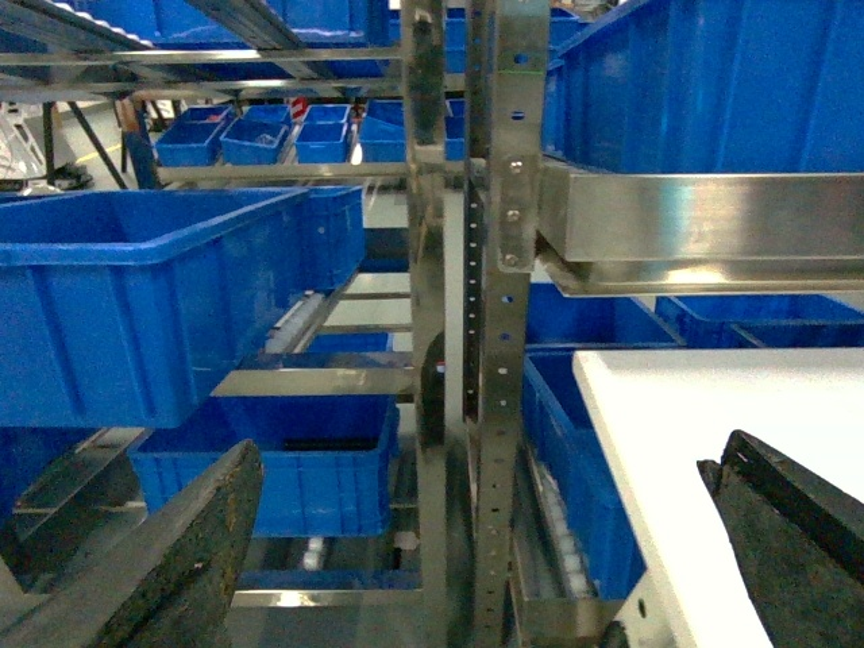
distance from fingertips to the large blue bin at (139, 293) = 434 mm.
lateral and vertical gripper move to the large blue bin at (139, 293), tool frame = Left 257 mm, then down 124 mm.
